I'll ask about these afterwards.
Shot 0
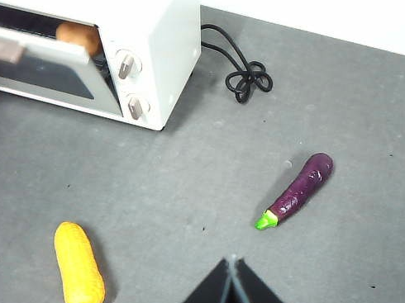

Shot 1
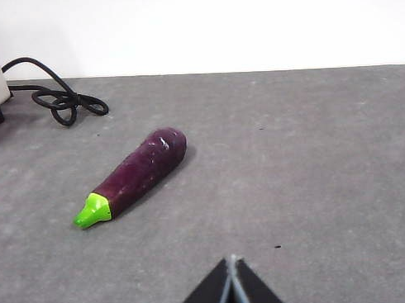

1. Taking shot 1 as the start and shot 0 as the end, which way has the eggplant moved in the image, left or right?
right
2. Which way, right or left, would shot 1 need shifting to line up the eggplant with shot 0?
right
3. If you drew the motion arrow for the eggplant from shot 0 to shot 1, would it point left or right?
left
